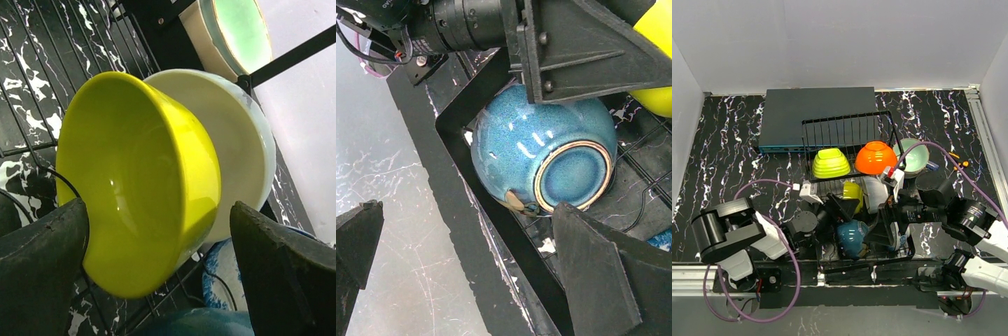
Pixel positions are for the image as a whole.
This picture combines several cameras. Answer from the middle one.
Do you know how far the fingertips are from the teal bowl at 541,154?
about 7.8 cm
